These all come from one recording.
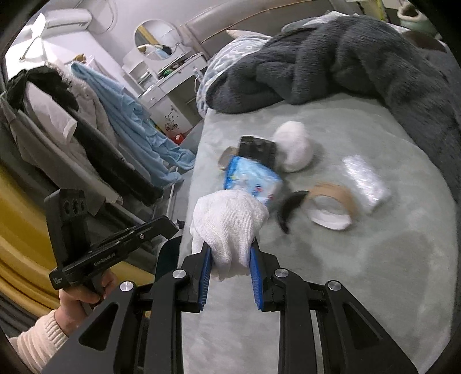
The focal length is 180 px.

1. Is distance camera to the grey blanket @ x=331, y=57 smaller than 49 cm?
Yes
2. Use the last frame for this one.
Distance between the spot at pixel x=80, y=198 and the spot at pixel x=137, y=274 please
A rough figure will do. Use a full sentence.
As the crow flies, the spot at pixel x=80, y=198 to the spot at pixel x=137, y=274 is 74 cm.
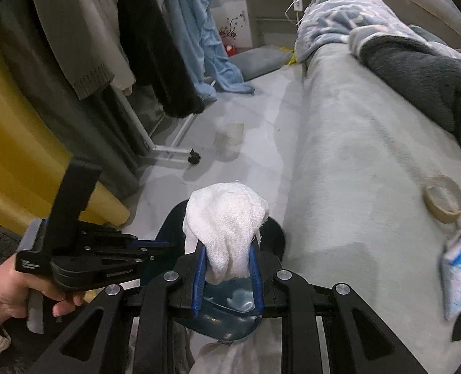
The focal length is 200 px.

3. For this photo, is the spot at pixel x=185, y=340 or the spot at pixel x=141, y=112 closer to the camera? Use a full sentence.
Checking the spot at pixel x=185, y=340 against the spot at pixel x=141, y=112, the one with less depth is the spot at pixel x=185, y=340.
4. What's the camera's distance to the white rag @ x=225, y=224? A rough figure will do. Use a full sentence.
The distance from the camera to the white rag @ x=225, y=224 is 12 cm.
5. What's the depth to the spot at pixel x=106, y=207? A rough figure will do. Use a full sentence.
The spot at pixel x=106, y=207 has a depth from the camera of 58 cm.
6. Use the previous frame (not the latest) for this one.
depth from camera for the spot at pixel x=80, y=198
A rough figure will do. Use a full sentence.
The spot at pixel x=80, y=198 is at a depth of 18 cm.
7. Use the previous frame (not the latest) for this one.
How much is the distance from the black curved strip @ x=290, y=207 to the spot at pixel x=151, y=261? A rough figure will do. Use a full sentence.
distance from the black curved strip @ x=290, y=207 to the spot at pixel x=151, y=261 is roughly 96 cm
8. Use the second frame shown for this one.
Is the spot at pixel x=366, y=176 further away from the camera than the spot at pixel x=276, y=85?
No
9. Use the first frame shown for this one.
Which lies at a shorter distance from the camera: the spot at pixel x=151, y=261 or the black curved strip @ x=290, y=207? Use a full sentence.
Depth-wise, of the spot at pixel x=151, y=261 and the black curved strip @ x=290, y=207, the nearer is the black curved strip @ x=290, y=207.
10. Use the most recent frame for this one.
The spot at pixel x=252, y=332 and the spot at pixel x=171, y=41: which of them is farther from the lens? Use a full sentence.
Of the two, the spot at pixel x=252, y=332 and the spot at pixel x=171, y=41, the farther is the spot at pixel x=171, y=41.
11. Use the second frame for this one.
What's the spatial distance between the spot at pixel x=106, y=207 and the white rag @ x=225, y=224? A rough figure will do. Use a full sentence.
A straight line from the spot at pixel x=106, y=207 to the white rag @ x=225, y=224 would be 64 cm long.
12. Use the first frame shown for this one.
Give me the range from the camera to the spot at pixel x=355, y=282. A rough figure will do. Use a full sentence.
The spot at pixel x=355, y=282 is at a depth of 11 cm.
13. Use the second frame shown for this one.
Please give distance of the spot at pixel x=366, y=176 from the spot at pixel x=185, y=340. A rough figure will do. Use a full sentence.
The spot at pixel x=366, y=176 and the spot at pixel x=185, y=340 sit about 62 cm from each other.
